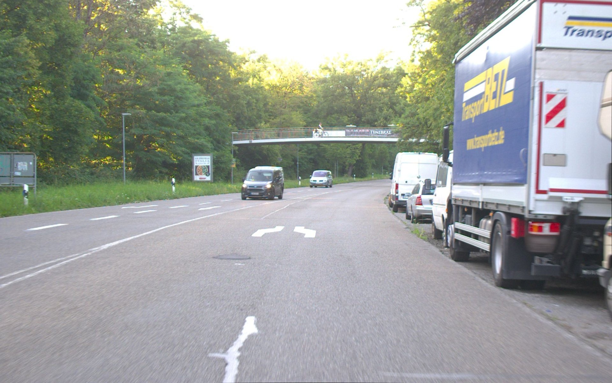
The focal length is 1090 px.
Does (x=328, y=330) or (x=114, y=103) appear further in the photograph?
(x=114, y=103)

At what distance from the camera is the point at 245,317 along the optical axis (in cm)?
1158

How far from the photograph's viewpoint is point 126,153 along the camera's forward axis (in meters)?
79.4

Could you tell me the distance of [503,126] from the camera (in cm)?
1601

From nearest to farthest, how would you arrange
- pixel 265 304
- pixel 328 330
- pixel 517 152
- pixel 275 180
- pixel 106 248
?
pixel 328 330, pixel 265 304, pixel 517 152, pixel 106 248, pixel 275 180

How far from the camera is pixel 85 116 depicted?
60549 millimetres

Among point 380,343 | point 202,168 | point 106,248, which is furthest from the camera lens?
point 202,168

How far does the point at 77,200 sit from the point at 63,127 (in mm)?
20022

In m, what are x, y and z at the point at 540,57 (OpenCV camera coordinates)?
(2.90, -1.59, 13.41)

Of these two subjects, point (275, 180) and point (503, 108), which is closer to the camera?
point (503, 108)

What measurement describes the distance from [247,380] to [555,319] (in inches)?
192

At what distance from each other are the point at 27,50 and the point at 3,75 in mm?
5214

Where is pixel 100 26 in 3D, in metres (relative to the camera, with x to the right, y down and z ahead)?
(-13.87, -10.85, 74.37)

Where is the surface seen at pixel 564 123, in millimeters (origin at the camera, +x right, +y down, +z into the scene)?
(3166, -774, 13273)

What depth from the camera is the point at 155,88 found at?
257 feet

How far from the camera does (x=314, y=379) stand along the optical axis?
805 cm

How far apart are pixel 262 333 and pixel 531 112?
539 centimetres

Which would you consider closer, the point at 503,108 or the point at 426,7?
the point at 503,108

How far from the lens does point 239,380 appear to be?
799cm

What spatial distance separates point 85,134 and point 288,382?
5431cm

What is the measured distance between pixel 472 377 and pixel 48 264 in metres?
10.0

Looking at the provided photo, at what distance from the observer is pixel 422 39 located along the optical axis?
78.4m

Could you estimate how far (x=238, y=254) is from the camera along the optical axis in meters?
19.5
